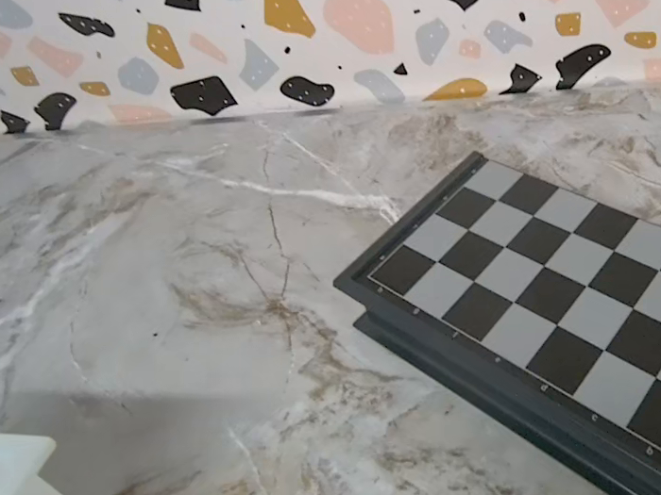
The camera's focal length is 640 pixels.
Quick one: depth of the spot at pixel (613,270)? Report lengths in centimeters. 30.4 cm
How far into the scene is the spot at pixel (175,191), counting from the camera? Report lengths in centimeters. 55.9 cm
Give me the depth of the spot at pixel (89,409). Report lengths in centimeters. 42.8 cm
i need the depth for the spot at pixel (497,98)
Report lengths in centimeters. 54.6 cm
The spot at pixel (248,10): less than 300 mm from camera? no
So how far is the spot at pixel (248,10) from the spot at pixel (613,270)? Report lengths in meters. 0.395 m
